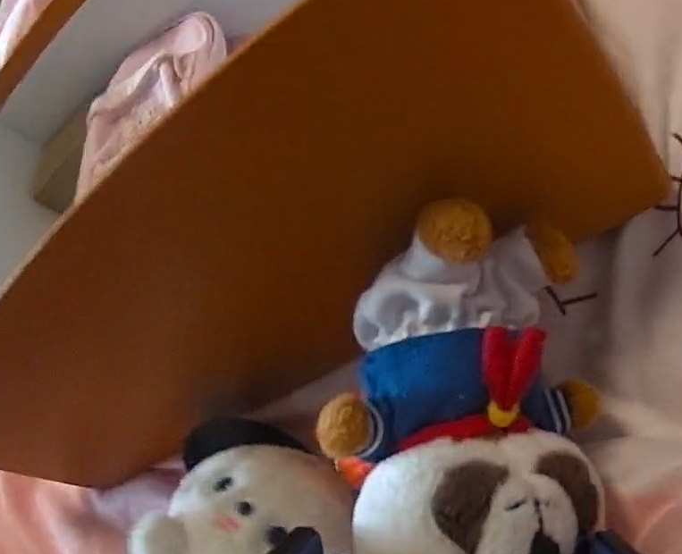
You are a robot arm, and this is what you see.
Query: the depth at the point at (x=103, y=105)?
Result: That's 31.9 cm.
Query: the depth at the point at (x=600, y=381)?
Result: That's 18.8 cm.
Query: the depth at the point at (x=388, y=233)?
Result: That's 18.2 cm.
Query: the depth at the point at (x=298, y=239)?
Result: That's 18.0 cm.
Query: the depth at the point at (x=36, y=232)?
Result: That's 36.5 cm.
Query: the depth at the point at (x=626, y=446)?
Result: That's 17.2 cm.
